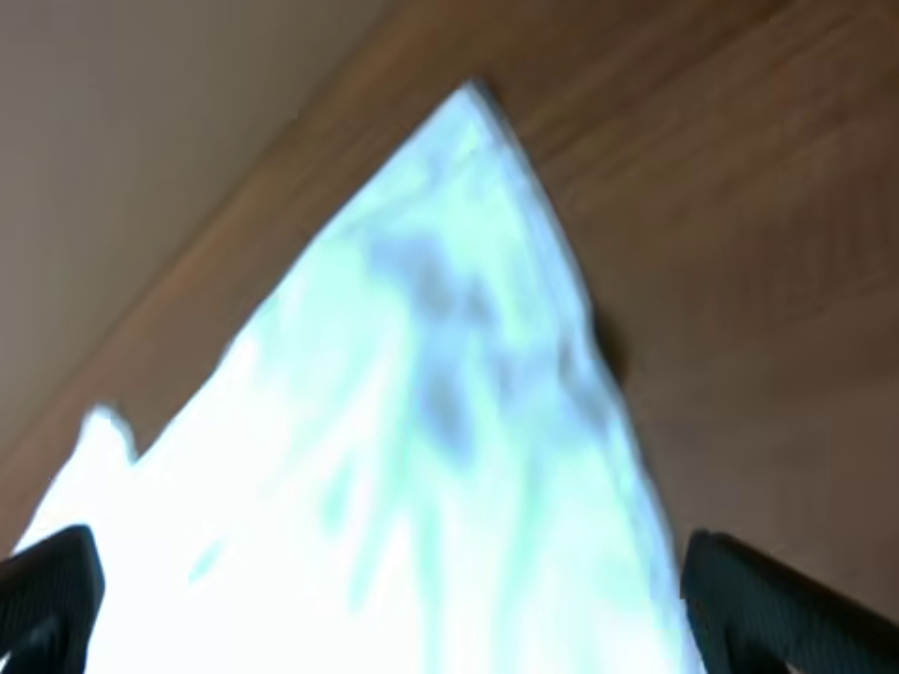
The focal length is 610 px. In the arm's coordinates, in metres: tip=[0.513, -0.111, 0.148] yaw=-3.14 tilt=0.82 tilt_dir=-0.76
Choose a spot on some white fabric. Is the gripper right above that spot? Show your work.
White fabric: pixel (383, 515)
Going straight down, the gripper lands at: (672, 468)
Error right in the picture ≈ -0.137 m
Error up in the picture ≈ -0.033 m
Picture right, in the arm's axes = (cos(yaw), sin(yaw)) = (cos(-3.14), sin(-3.14)) = (-1.000, -0.002)
Picture up, in the arm's axes = (-sin(yaw), cos(yaw)) = (0.002, -1.000)
Move = error right × picture right + error up × picture up = -0.137 × (-1.000, -0.002) + (-0.033) × (0.002, -1.000) = (0.137, 0.033) m
New position = tip + move = (0.513, -0.111) + (0.137, 0.033) = (0.650, -0.078) m
Length of the move = √(0.137² + 0.033²) = 0.141 m
Lined up (within 0.02 m)? 0.141 ≥ 0.02, so no
